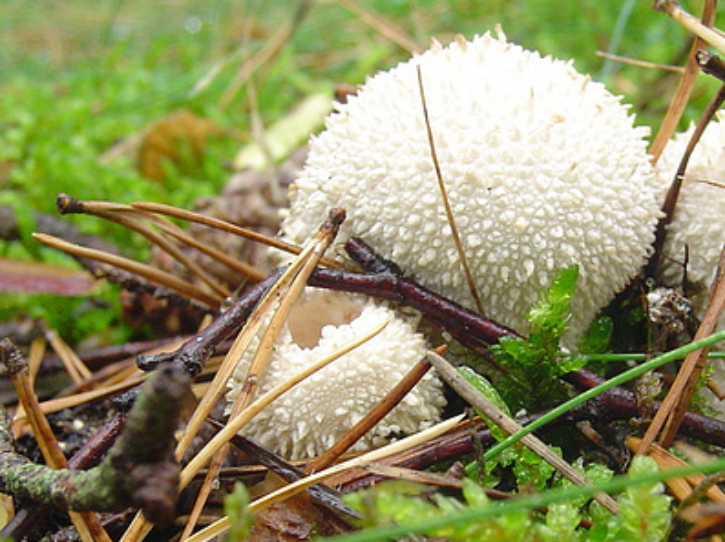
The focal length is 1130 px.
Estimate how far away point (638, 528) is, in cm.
10.5
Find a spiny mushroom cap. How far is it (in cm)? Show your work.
Position in the image: (493, 172)
Opposite edges: (311, 143), (658, 212)
Apparent span = √((658 − 311)² + (212 − 143)²) = 354 px
Actual span ≈ 3.9 cm
Distance = focal length × actual span / apparent span = 1130 × 3.9 / 354 = 12.4 cm
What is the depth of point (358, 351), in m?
0.125
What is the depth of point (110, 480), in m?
0.098
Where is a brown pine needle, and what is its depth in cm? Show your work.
Position in the image: (446, 201)
Opposite edges: (417, 64), (483, 316)
Apparent span = √((483 − 417)² + (316 − 64)²) = 260 px
Actual span ≈ 2.8 cm
Distance = focal length × actual span / apparent span = 1130 × 2.8 / 260 = 12.2 cm
